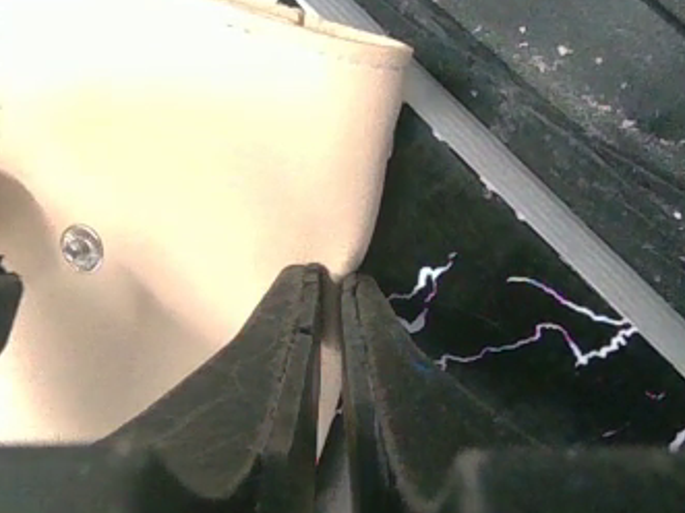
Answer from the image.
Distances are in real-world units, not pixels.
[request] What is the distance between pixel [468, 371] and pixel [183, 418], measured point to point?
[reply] ~7.0 centimeters
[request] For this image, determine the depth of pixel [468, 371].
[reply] ~14.6 centimeters
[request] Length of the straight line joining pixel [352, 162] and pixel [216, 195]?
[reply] ~2.5 centimeters
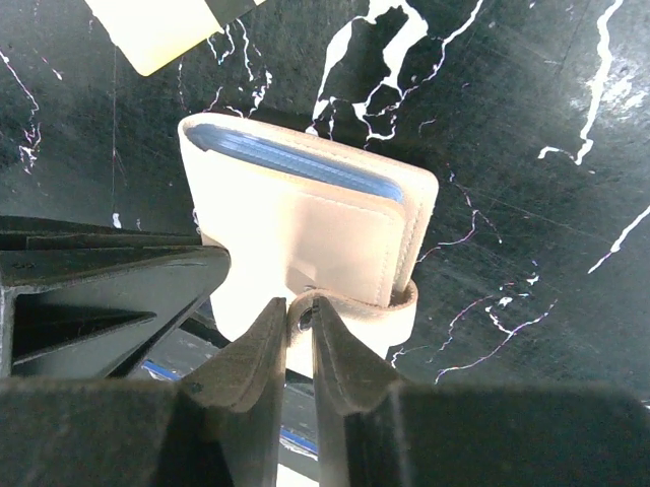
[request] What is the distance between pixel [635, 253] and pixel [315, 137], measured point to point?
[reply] ~9.6 centimeters
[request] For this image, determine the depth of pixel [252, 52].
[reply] ~12.0 centimeters
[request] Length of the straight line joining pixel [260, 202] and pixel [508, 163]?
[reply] ~7.1 centimeters
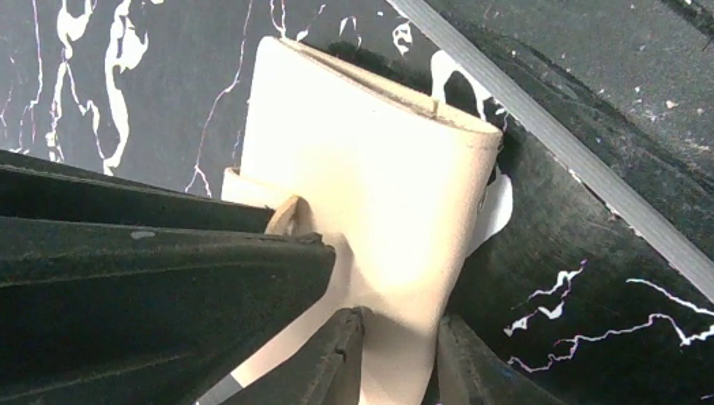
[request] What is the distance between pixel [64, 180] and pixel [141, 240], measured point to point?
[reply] ~3.5 centimeters
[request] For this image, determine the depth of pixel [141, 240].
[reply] ~11.2 centimeters
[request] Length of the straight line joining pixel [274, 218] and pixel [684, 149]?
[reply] ~9.7 centimeters
